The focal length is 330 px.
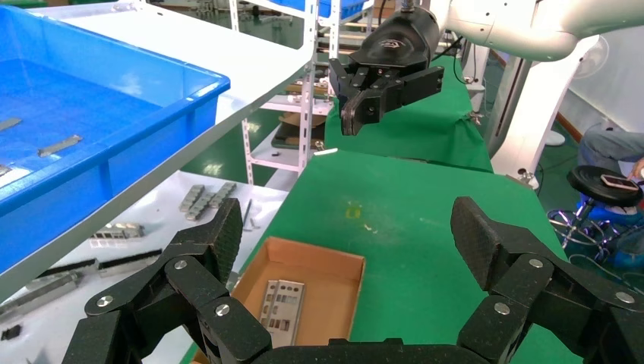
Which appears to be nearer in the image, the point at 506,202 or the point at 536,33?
the point at 536,33

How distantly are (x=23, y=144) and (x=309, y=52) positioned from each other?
569 mm

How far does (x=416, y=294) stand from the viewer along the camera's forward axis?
22.19 inches

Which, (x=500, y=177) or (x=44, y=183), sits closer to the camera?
(x=44, y=183)

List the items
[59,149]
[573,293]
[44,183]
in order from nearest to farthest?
[573,293] < [44,183] < [59,149]

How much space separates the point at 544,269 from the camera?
0.334 ft

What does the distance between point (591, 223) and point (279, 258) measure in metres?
2.137

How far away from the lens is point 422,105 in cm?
140.1

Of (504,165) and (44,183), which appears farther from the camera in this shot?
(504,165)

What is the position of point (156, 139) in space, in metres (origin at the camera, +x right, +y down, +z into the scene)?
(-0.166, -0.046, 0.329)

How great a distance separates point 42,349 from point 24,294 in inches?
5.35

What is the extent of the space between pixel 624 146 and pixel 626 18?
2.005 metres

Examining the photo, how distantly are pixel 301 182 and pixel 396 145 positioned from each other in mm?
749

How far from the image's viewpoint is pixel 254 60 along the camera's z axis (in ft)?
2.296

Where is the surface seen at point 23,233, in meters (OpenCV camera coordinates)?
(-0.206, 0.032, 0.225)

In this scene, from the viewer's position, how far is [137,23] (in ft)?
2.419

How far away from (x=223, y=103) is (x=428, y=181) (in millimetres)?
569

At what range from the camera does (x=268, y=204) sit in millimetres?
955

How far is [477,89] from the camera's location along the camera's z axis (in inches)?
106.68

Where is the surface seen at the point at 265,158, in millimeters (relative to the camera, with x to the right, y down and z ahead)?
(-312, -148, 1794)

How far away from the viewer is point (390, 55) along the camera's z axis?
0.317 meters

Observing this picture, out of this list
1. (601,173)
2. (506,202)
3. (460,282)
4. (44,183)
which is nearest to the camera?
(44,183)

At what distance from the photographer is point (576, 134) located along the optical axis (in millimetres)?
3057
